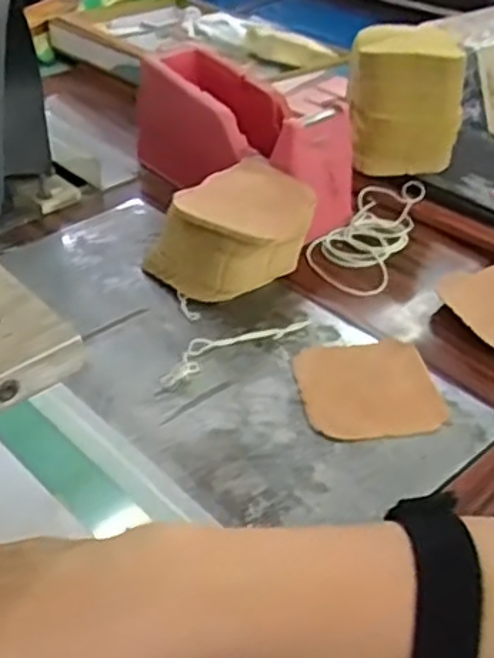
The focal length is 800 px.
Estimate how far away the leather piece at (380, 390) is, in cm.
47.6
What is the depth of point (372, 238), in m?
0.604
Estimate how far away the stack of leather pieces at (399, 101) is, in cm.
64.9
